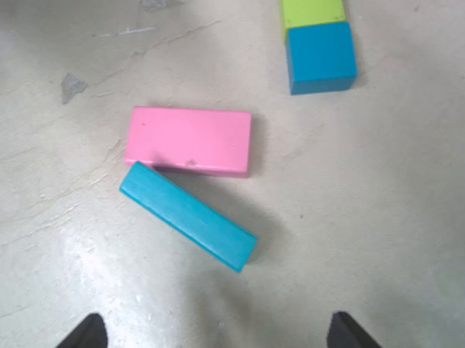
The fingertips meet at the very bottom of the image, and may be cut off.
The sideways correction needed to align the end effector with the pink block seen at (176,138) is 2 centimeters to the left.
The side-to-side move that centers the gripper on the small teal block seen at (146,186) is 3 centimeters to the left.
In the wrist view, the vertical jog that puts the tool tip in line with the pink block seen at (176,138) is 3 centimeters up.
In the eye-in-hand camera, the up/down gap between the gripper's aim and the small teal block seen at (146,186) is 2 centimeters up.
